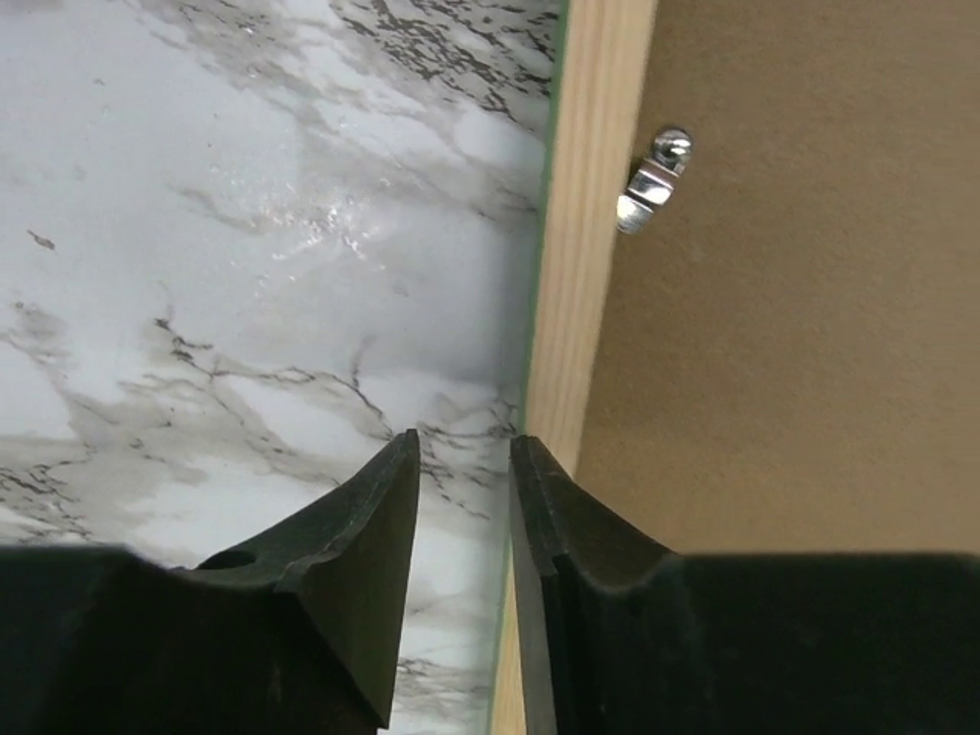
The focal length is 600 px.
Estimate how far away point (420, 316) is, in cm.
15.9
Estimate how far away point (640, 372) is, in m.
0.161
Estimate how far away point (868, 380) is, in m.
0.165
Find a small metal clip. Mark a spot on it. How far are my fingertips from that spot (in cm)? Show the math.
Where the fingertips would meet: at (468, 450), depth ~ 14.9 cm
Small metal clip: at (648, 192), depth ~ 13.2 cm
Forward = object depth - fingertip depth = 13.2 - 14.9 = -1.7 cm
Right of the fingertips ~ 4.0 cm
Down from the fingertips ~ -5.9 cm
Distance = sqrt(forward**2 + right**2 + down**2) = sqrt((-1.7)**2 + 4.0**2 + (-5.9)**2) = 7.3 cm
